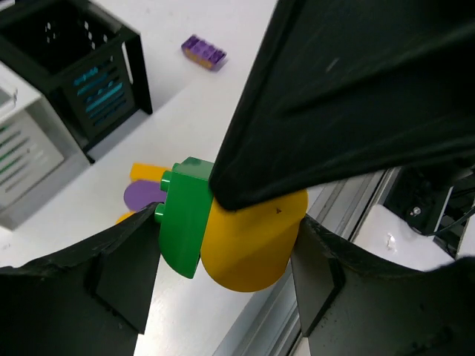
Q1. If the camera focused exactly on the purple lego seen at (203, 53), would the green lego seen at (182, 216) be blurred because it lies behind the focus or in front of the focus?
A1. In front of the focus

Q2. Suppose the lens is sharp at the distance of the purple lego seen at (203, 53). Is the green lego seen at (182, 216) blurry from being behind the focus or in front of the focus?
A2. In front of the focus

